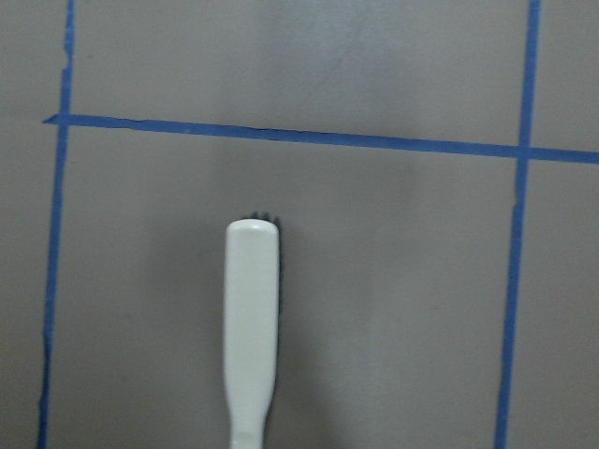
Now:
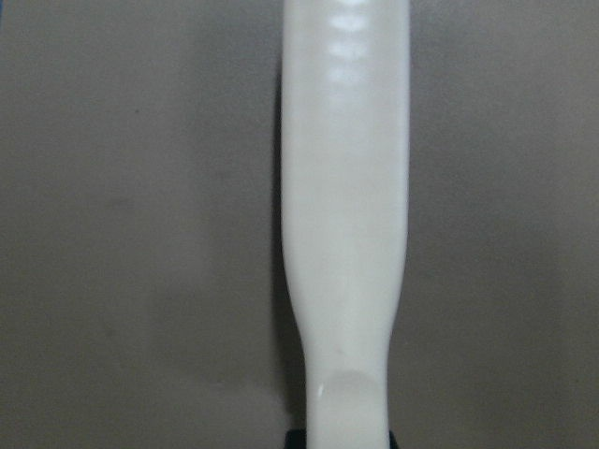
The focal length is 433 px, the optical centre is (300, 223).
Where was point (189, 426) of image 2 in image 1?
[172, 424]
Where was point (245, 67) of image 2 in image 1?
[194, 247]
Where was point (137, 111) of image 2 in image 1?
[141, 270]
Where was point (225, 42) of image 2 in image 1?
[184, 234]
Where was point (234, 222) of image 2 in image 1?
[191, 324]
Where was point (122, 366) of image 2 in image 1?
[138, 396]
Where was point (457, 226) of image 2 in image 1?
[300, 325]
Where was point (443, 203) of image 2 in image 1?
[293, 314]
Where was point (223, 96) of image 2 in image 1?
[184, 262]
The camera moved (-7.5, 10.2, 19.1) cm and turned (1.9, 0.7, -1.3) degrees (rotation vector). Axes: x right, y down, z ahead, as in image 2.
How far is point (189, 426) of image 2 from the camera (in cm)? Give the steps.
Match in image 1: (172, 424)
Lens distortion: small
Corrected for the turn = (172, 424) rotated by (-1.9, -0.7, 1.3) degrees = (159, 439)
Shift in x = 159 - 189 = -30 px
Pixels from centre = 159 - 300 = -141 px
Depth = (focal length * move right - pixels from centre * move ahead) / shift = (433 * (-7.5) - (-141) * 19.1) / (-30) = (-3247.5 - (-2693.1)) / (-30) = -554.4 / (-30) = 18.5 cm
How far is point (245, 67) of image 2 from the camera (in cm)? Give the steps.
Match in image 1: (194, 247)
Lens distortion: small
Corrected for the turn = (194, 247) rotated by (-1.9, -0.7, 1.3) degrees = (187, 259)
Shift in y = 259 - 67 = 192 px
Pixels from centre = 259 - 223 = 36 px
Depth = (focal length * move down - pixels from centre * move ahead) / shift = (433 * 10.2 - 36 * 19.1) / 192 = (4416.6 - 687.6) / 192 = 3729 / 192 = 19.4 cm
